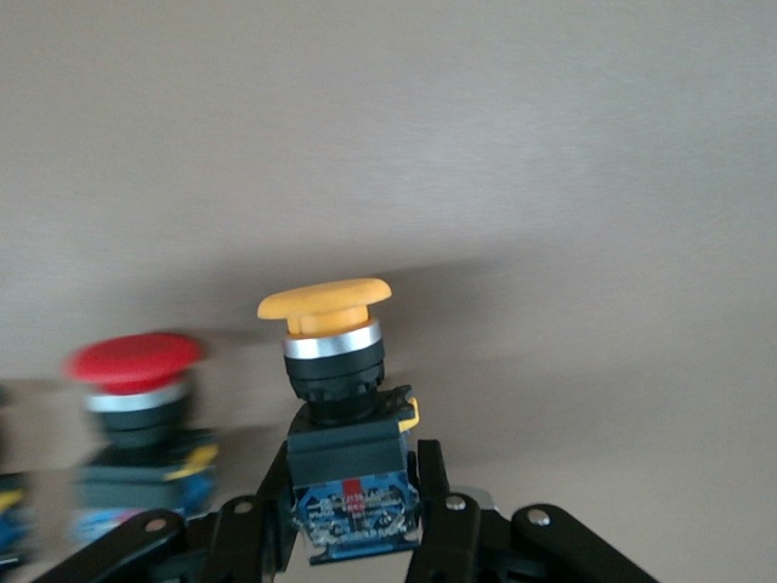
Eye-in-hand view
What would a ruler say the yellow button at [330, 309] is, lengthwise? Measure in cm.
3.3 centimeters
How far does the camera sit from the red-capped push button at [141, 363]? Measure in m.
0.154 meters
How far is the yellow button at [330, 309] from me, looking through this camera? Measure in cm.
13.2 centimeters
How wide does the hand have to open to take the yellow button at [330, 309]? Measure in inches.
0.6 inches
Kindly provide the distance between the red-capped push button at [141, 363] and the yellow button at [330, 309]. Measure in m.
0.071 meters
